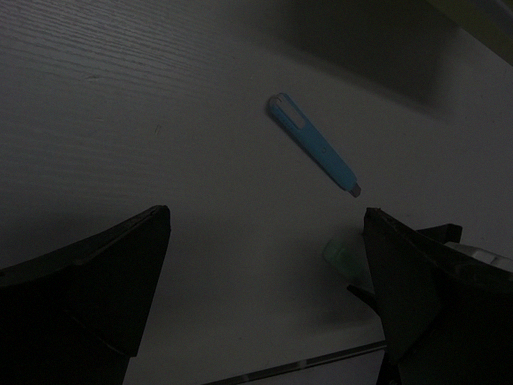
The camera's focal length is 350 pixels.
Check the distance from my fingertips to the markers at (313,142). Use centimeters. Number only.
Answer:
16.1
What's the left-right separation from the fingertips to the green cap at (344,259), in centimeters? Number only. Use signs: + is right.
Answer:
7.2
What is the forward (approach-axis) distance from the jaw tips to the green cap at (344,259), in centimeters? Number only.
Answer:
7.5
